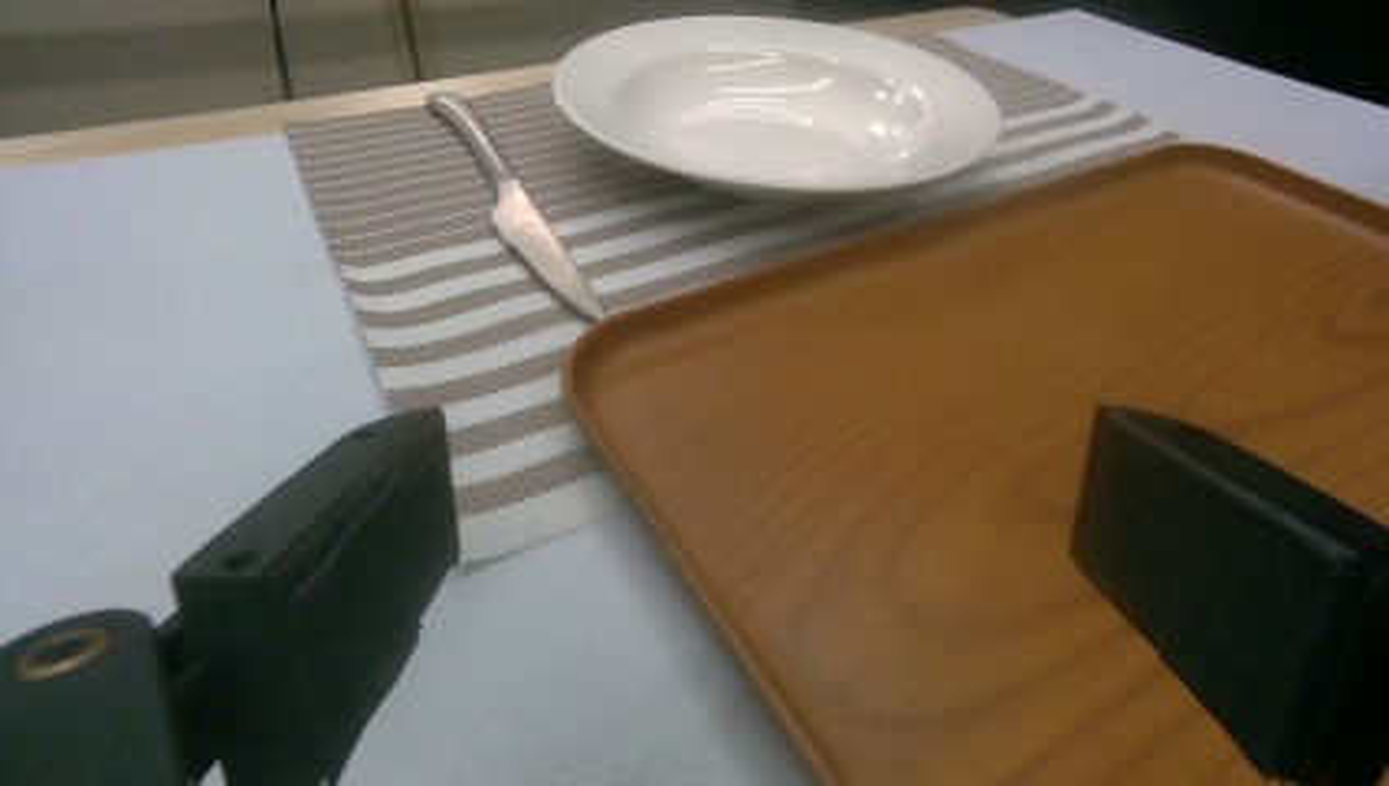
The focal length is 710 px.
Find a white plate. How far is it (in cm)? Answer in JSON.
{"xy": [778, 106], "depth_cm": 38.9}
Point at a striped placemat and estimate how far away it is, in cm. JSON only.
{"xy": [470, 332], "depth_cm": 24.6}
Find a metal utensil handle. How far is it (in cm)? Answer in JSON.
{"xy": [450, 106], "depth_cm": 37.4}
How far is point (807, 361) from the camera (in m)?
0.240
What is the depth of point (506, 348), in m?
0.242
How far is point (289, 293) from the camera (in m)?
0.256
